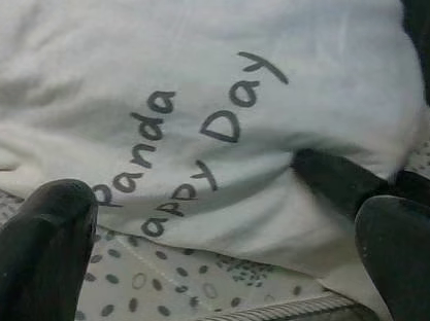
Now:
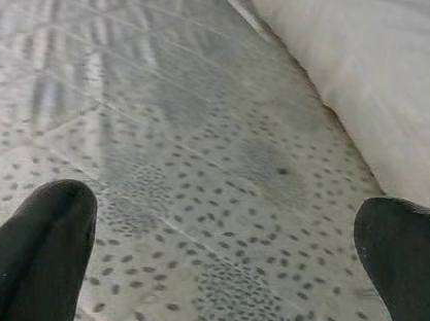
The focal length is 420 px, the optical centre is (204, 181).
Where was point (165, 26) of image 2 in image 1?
out of view
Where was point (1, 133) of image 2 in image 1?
out of view
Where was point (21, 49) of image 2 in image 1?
out of view
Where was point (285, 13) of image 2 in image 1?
out of view
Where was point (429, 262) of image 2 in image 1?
on the gripper
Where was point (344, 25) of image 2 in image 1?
out of view
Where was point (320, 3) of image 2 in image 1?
out of view
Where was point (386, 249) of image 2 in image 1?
on the gripper
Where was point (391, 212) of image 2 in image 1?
on the gripper
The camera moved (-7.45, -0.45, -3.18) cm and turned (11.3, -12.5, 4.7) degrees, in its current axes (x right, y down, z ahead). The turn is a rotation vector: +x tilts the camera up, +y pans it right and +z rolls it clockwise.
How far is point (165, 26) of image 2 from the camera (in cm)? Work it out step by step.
In image 1: out of view, so can't triangulate
Depth by eye ≈ 63.9 cm
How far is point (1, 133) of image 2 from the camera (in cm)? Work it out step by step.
In image 1: out of view, so can't triangulate
Depth by eye ≈ 39.6 cm
